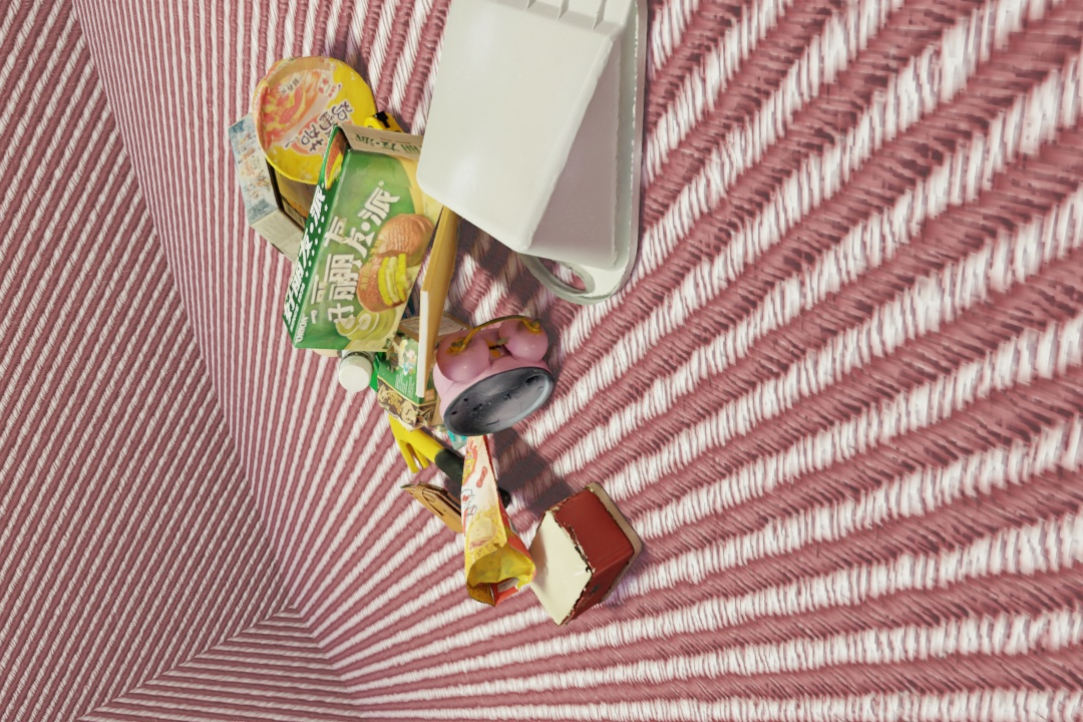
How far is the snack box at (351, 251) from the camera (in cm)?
95.1
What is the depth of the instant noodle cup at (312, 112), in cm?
105.5
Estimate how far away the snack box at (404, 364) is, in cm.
105.8
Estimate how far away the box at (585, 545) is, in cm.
96.2
